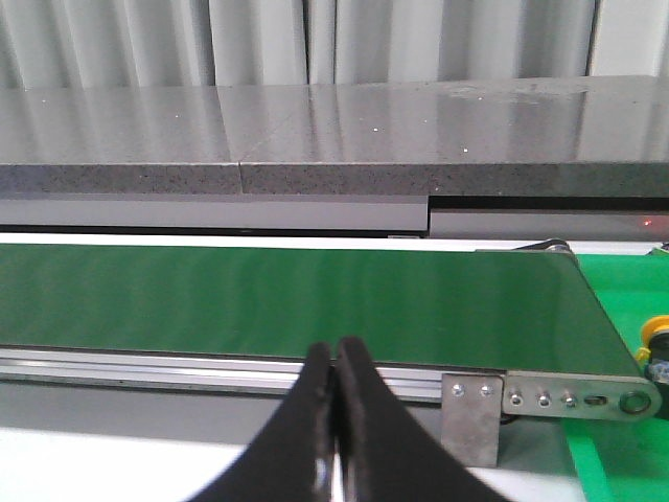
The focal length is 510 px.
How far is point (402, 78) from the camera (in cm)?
119.5
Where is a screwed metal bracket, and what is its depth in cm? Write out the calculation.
Position in the image: (470, 396)
Edge pixels: (442, 419), (499, 421)
Size in the image = √((499 − 442)² + (421 − 419)²) = 57 px
Physical size ≈ 3.2 cm
Distance from the camera = focal length × physical size ÷ size in the image = 510 × 3.2 ÷ 57 = 28.6 cm
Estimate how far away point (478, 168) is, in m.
0.56
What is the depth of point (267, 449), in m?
0.07
